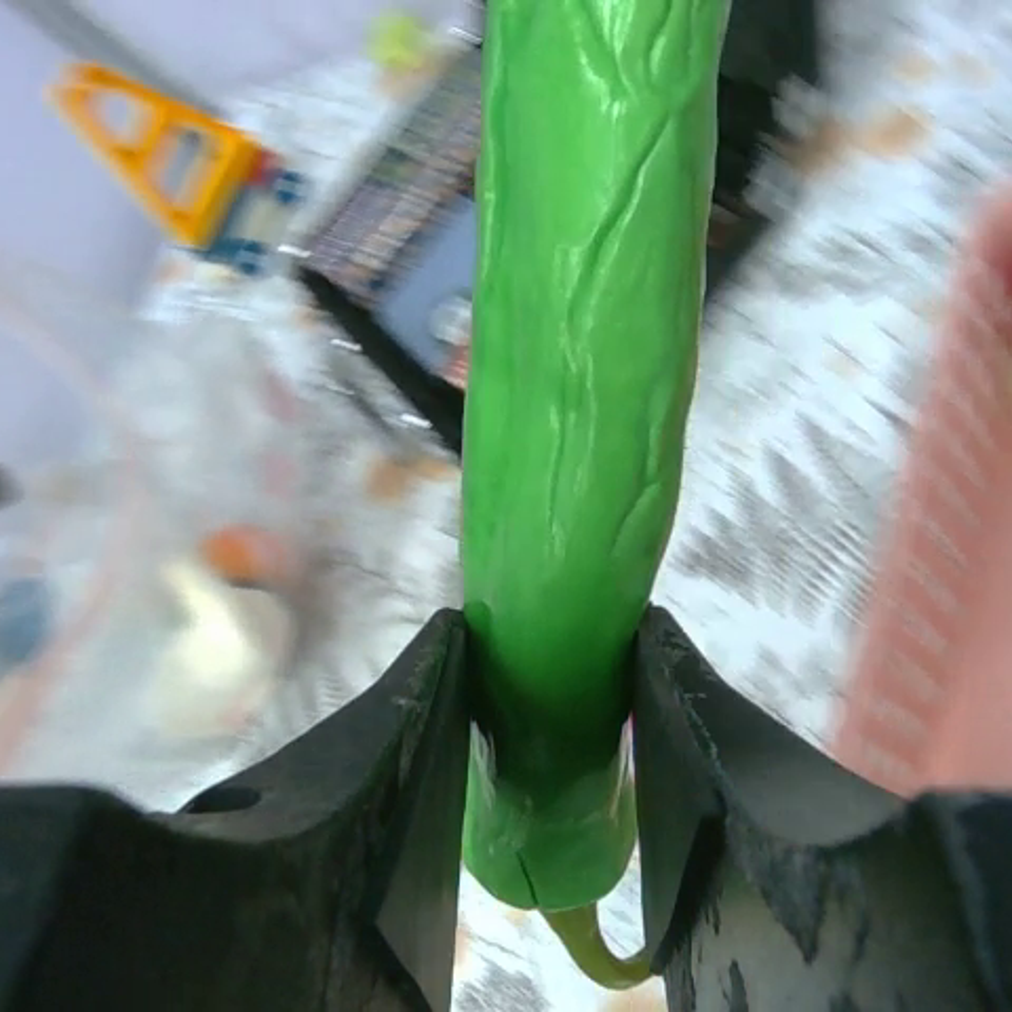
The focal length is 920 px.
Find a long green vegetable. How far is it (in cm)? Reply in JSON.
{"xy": [601, 64], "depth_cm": 9.7}
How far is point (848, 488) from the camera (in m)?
0.377
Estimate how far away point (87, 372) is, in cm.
84.6
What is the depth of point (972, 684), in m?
0.324
